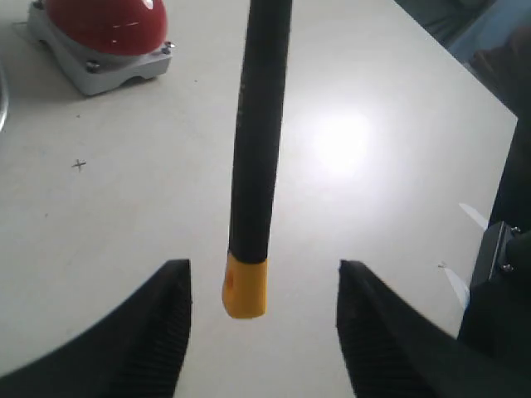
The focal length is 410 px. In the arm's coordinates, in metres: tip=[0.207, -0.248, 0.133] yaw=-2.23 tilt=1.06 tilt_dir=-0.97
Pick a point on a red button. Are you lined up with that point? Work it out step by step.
Red button: pixel (109, 26)
Going straight down, the gripper lands at: (131, 378)
Offset right in the image ~ -0.069 m
Offset up in the image ~ 0.217 m
Image right, in the arm's axes = (cos(yaw), sin(yaw)) = (cos(-2.23), sin(-2.23)) = (-0.612, -0.790)
Image up, in the arm's axes = (-sin(yaw), cos(yaw)) = (0.790, -0.612)
Move = offset right * image right + offset up * image up = -0.069 * (-0.612, -0.790) + 0.217 * (0.790, -0.612) = (0.214, -0.078) m
Goal = tip + move = (0.207, -0.248) + (0.214, -0.078) = (0.421, -0.326) m
Distance to move = sqrt(0.214**2 + (-0.078)**2) = 0.228 m
Lined up (within 0.02 m)? 0.228 >= 0.02, so no
